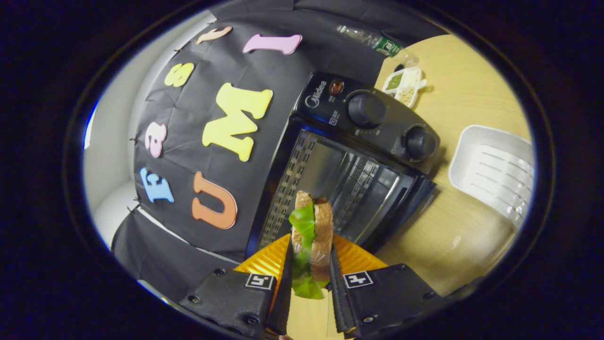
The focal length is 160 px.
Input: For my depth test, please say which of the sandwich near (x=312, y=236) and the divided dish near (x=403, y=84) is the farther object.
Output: divided dish
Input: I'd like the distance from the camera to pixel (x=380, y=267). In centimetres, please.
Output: 6.9
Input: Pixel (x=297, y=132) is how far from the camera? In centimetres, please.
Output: 13.0
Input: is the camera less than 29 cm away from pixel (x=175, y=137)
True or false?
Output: False
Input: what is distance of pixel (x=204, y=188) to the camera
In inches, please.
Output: 27.3
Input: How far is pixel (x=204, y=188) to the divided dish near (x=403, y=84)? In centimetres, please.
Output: 96.6
